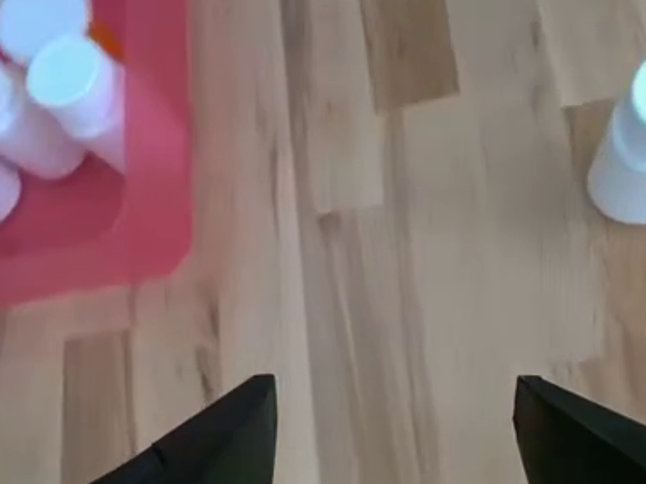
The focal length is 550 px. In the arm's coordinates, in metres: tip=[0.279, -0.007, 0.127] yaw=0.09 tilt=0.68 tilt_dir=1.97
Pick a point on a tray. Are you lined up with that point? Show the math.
Tray: pixel (55, 250)
Going straight down, the gripper lands at: (454, 431)
Offset right in the picture ≈ -0.150 m
Offset up in the picture ≈ 0.068 m
Picture right, in the arm's axes = (cos(yaw), sin(yaw)) = (cos(0.09), sin(0.09)) = (0.996, 0.090)
Picture up, in the arm's axes = (-sin(yaw), cos(yaw)) = (-0.090, 0.996)
Move = offset right × picture right + offset up × picture up = -0.150 × (0.996, 0.090) + 0.068 × (-0.090, 0.996) = (-0.156, 0.054) m
Target = tip + move = (0.279, -0.007) + (-0.156, 0.054) = (0.123, 0.047) m
Length of the move = √((-0.156)² + 0.054²) = 0.165 m
Lined up (within 0.02 m)? 0.165 ≥ 0.02, so no
